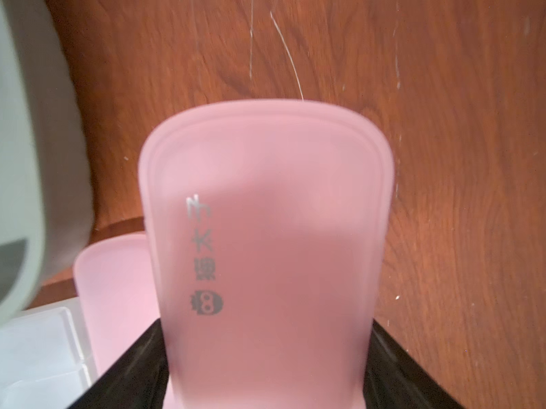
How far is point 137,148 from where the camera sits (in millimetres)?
170

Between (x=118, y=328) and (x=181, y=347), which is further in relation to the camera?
(x=118, y=328)

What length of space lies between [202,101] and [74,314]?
18.5 cm

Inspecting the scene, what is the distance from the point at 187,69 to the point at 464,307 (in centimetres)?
27.1

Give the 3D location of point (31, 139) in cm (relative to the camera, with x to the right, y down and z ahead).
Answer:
(-12.4, -3.1, 11.5)

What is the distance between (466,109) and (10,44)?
0.927ft

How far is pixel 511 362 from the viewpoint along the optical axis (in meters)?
0.186

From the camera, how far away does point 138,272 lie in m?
0.169

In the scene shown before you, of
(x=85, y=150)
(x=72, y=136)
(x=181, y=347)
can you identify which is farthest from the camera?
(x=85, y=150)

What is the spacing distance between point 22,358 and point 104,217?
13.4 cm

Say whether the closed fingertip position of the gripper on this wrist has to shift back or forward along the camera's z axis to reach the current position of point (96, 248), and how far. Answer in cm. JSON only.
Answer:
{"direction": "forward", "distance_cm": 6.5}

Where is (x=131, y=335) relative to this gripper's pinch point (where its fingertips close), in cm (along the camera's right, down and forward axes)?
(-11.0, 4.7, 8.4)

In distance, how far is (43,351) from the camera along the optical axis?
0.183 m

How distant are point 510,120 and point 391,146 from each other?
8.8 centimetres

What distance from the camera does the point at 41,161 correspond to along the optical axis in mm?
120

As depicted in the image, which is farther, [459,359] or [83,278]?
[459,359]

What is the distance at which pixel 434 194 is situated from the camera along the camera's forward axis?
0.175m

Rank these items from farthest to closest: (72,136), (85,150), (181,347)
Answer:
(85,150), (72,136), (181,347)

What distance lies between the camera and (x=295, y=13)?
0.166 meters

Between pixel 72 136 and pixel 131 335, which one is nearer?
pixel 72 136

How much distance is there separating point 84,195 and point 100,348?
118mm

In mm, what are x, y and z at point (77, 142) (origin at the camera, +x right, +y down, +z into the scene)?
(-134, -40, 153)

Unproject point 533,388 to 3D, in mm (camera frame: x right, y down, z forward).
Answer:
(207, 136, 188)

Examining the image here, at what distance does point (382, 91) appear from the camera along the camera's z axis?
6.69 inches

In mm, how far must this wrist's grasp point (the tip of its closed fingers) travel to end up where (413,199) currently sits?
144

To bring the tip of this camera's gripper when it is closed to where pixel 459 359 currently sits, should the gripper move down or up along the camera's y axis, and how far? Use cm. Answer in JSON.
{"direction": "down", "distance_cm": 6.5}

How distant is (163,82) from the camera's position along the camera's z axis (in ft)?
0.553
